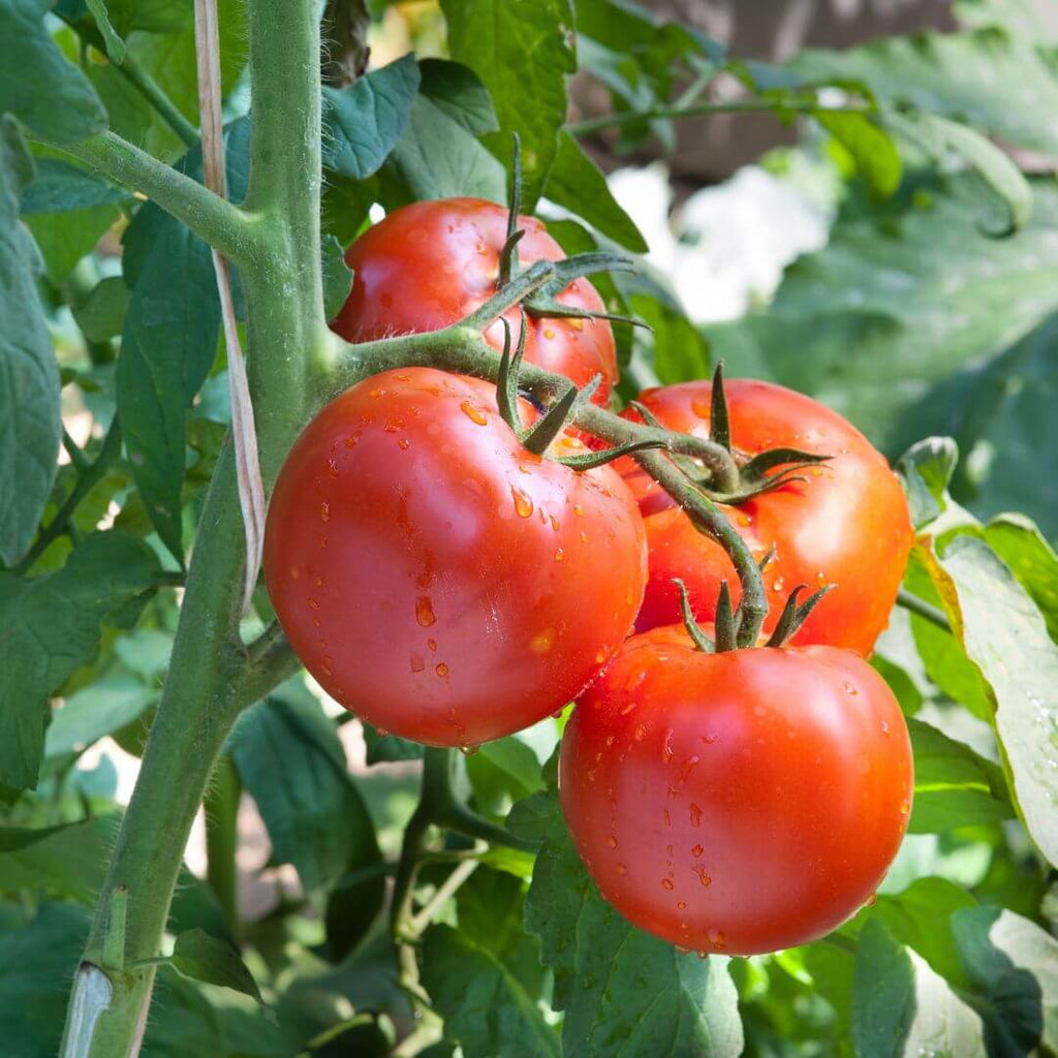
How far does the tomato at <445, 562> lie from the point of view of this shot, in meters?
Around 0.360 meters.
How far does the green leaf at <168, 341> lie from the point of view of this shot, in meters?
Around 0.428 meters.
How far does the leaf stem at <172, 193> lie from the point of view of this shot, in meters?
Around 0.379 meters.
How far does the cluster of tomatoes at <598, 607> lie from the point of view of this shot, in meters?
Around 0.372 meters.
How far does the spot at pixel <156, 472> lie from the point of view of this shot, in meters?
Around 0.436 meters.
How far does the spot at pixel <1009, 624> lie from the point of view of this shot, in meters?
Around 0.475 meters.
